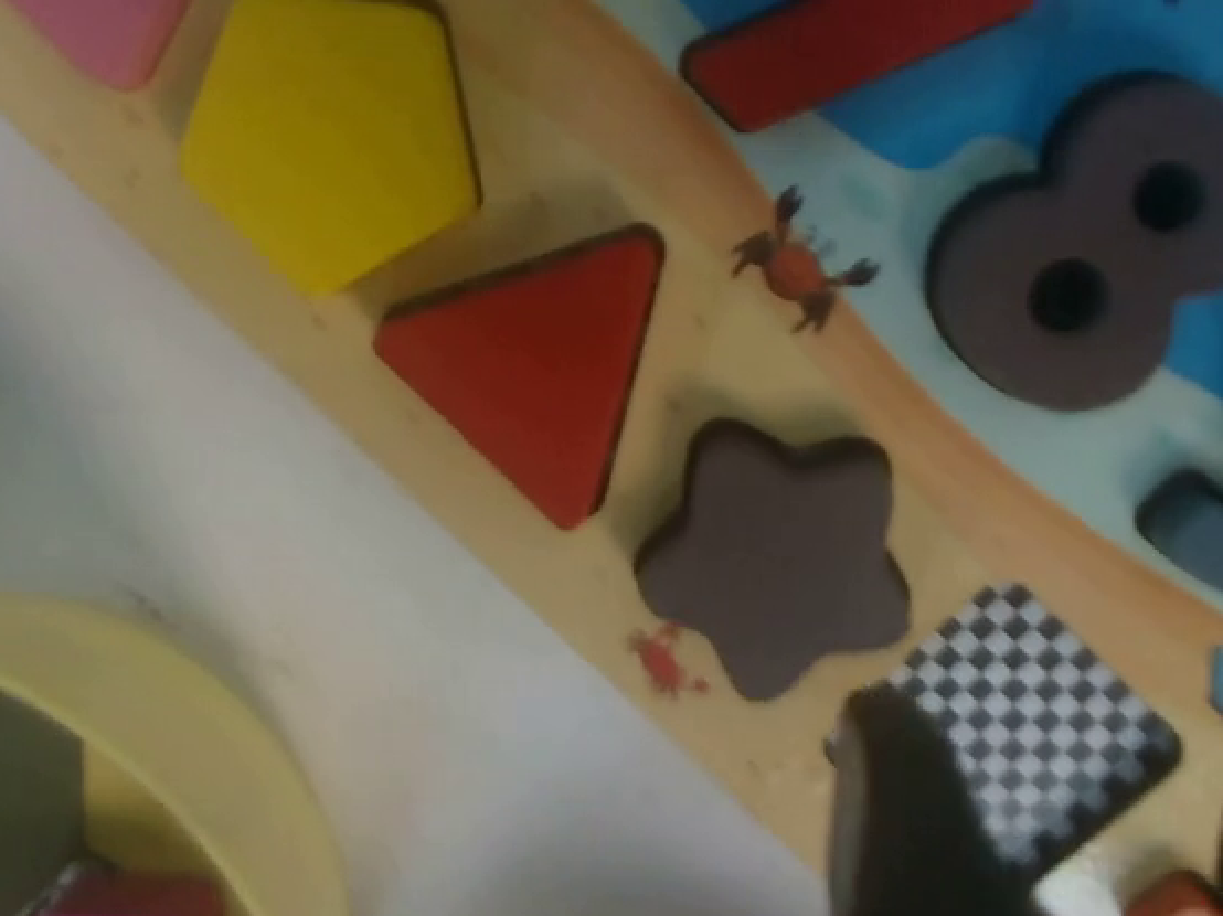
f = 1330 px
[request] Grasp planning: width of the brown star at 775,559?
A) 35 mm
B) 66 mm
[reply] A
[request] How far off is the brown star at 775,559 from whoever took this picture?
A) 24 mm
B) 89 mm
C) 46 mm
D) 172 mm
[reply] D
